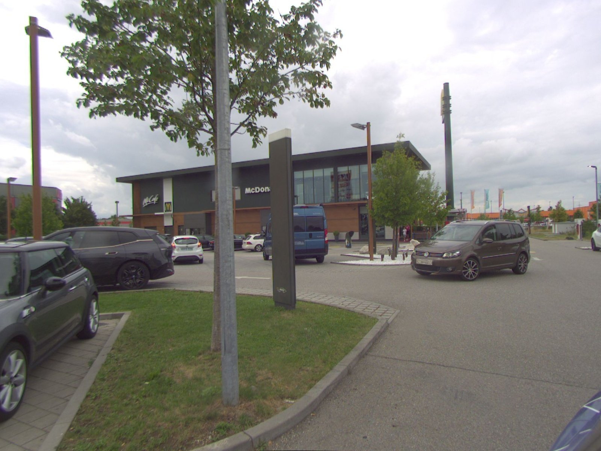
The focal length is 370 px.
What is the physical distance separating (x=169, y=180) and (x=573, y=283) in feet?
159

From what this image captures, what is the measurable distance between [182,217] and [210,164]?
29.6ft

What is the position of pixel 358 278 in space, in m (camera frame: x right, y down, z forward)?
(1.69, 1.48, 10.91)

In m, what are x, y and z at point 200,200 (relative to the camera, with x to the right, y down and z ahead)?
(-13.13, -3.12, 48.43)

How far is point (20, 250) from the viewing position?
3933 millimetres

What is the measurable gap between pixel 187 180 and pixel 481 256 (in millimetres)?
44055

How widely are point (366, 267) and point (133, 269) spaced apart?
8.01 meters

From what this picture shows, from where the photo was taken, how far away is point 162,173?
48.7 meters

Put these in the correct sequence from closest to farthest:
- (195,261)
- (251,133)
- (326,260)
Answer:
(251,133) → (326,260) → (195,261)

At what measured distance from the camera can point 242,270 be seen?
14.2 meters

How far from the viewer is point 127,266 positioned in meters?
9.62

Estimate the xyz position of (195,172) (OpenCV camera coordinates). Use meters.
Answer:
(-13.31, -6.49, 47.04)

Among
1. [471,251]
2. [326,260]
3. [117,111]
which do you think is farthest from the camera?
[326,260]

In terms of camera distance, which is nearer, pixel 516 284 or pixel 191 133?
pixel 191 133

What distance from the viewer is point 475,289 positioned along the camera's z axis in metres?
8.67

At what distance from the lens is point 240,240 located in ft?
10.1

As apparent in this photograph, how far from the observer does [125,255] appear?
953cm

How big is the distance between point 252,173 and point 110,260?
117ft

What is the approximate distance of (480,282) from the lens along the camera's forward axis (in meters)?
9.93

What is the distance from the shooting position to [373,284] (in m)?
9.54

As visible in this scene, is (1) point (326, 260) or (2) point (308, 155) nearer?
(1) point (326, 260)

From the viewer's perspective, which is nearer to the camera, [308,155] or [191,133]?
[191,133]

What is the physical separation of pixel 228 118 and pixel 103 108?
1707 mm
